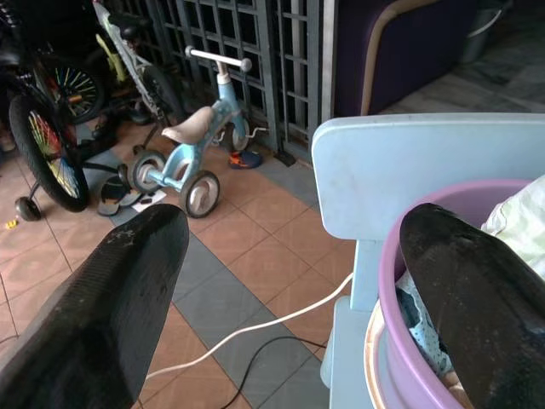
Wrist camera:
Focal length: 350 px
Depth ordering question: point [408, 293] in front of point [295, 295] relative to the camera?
Yes
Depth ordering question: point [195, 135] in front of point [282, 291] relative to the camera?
No
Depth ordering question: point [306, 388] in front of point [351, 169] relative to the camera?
No
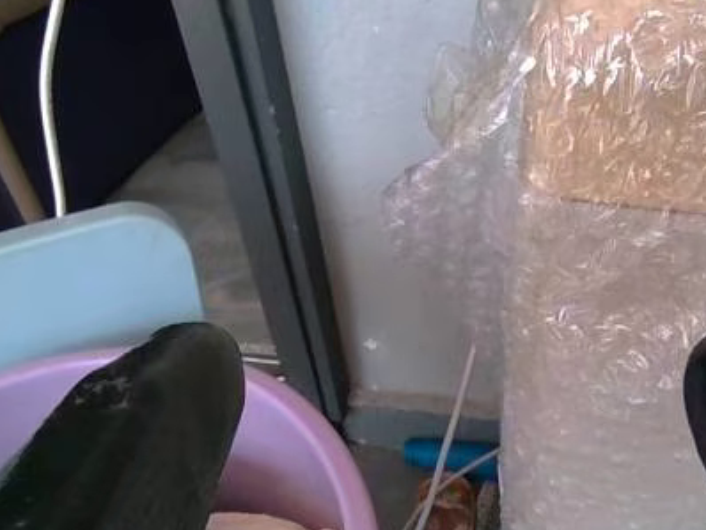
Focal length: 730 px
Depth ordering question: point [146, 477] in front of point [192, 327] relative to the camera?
Yes
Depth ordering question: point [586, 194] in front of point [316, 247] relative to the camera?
Yes
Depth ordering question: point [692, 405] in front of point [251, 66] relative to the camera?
Yes
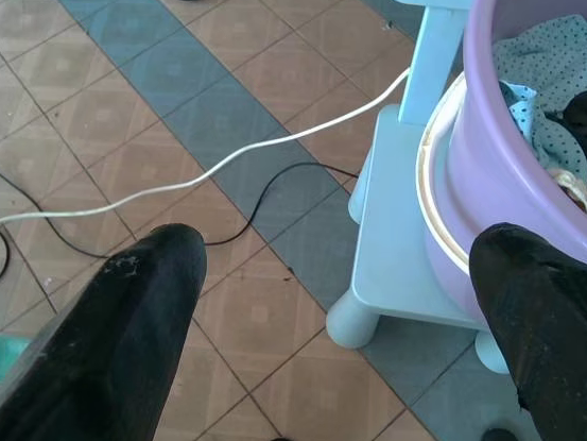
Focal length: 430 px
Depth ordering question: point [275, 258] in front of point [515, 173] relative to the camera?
No
